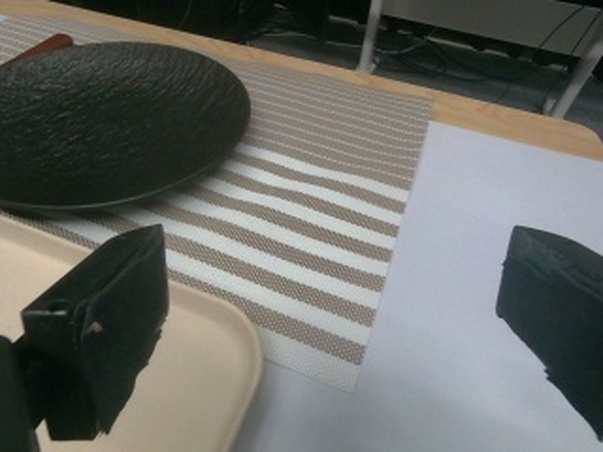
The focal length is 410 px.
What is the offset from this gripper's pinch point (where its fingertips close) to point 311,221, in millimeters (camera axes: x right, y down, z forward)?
(0, -12, 150)

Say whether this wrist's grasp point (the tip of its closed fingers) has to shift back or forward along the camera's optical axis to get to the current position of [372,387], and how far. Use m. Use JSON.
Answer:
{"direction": "forward", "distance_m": 0.081}

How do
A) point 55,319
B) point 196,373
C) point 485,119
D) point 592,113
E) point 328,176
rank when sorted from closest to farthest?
point 55,319 → point 196,373 → point 328,176 → point 485,119 → point 592,113

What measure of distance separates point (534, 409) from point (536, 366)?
0.024m

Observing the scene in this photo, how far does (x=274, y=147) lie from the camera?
0.311 meters

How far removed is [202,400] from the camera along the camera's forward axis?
0.180 m

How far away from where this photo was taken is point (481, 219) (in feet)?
0.910

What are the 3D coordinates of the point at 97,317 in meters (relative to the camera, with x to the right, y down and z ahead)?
(-0.031, 0.014, 0.062)

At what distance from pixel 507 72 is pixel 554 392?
191.5cm

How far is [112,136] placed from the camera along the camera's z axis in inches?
11.40

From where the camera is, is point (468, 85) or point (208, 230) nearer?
point (208, 230)

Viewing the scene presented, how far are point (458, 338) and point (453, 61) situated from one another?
1.885 meters

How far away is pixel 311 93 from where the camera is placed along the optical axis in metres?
0.371

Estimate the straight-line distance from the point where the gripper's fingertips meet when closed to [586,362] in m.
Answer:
0.062

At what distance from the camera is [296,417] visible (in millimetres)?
181

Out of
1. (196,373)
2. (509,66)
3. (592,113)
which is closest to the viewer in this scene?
(196,373)

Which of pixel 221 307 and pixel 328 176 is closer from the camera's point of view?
pixel 221 307

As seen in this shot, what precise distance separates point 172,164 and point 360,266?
0.137 m

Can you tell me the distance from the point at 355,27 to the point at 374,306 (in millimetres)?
2073

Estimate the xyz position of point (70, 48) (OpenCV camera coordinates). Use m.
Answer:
(-0.197, -0.152, 0.342)

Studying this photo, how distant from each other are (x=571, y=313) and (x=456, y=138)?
295mm

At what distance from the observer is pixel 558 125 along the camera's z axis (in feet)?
1.329

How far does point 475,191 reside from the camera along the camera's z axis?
0.974ft

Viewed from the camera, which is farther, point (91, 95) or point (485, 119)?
point (485, 119)

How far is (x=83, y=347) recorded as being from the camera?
0.196 ft

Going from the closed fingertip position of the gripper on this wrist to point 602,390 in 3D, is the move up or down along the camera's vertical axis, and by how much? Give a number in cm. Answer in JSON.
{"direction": "down", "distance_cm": 1.8}

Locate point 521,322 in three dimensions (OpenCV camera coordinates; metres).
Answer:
(0.045, 0.020, 0.084)
